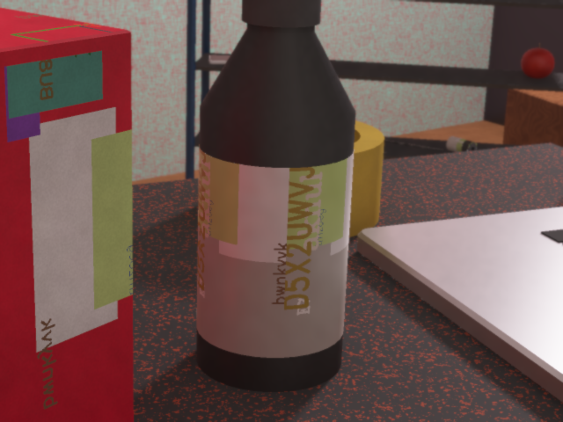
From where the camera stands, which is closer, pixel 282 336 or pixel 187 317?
pixel 282 336

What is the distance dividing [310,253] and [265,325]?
0.03m

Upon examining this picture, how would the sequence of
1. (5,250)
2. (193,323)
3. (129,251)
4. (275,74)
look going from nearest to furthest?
(5,250) → (129,251) → (275,74) → (193,323)

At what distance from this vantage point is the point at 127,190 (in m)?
0.36

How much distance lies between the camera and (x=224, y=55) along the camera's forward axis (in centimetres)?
257.7

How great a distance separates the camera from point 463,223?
0.61 m

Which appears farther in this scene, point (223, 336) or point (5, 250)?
point (223, 336)

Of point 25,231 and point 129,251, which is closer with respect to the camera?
point 25,231

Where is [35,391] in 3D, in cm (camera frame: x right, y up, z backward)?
(-7.6, -5.6, -34.8)

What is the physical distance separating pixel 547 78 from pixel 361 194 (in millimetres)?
1978

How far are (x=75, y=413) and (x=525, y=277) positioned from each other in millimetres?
257

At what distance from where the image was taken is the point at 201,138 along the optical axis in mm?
434

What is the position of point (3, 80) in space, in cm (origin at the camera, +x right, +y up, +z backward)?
(-7.7, 3.6, -31.2)

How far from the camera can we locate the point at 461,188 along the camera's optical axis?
0.72m

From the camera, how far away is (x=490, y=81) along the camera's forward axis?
2449 mm

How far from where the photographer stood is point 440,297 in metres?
0.52

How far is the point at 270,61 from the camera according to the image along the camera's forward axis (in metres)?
0.42

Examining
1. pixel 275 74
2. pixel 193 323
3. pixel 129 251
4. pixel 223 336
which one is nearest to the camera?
pixel 129 251

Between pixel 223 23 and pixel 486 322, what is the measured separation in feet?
10.21

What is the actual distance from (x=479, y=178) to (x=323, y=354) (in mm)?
325

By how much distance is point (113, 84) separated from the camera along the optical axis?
34.6cm

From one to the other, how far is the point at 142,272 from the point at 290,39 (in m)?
0.19

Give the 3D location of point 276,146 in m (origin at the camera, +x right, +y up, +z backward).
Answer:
(-0.002, 0.024, -0.413)
